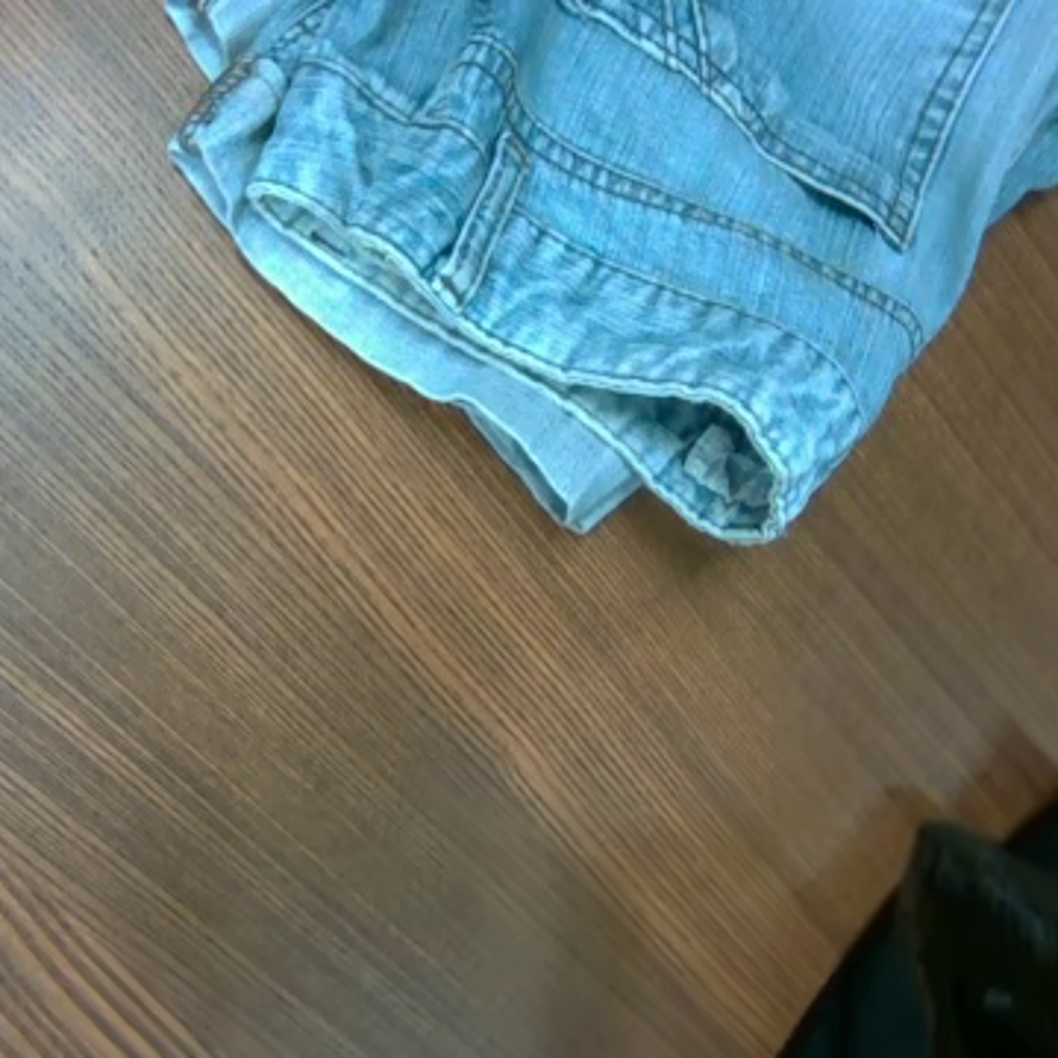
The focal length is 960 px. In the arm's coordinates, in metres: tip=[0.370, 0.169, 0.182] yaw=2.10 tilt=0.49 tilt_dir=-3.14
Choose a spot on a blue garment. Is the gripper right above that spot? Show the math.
Blue garment: pixel (627, 210)
Going straight down, the gripper lands at: (274, 617)
Error right in the picture ~ 0.096 m
Error up in the picture ~ 0.119 m
Picture right, in the arm's axes = (cos(yaw), sin(yaw)) = (cos(2.10), sin(2.10)) = (-0.505, 0.863)
Picture up, in the arm's axes = (-sin(yaw), cos(yaw)) = (-0.863, -0.505)
Move = error right * picture right + error up * picture up = 0.096 * (-0.505, 0.863) + 0.119 * (-0.863, -0.505) = (-0.151, 0.023) m
Goal = tip + move = (0.370, 0.169) + (-0.151, 0.023) = (0.219, 0.192) m
Distance to move = sqrt((-0.151)**2 + 0.023**2) = 0.153 m
Lined up (within 0.02 m)? 0.153 >= 0.02, so no
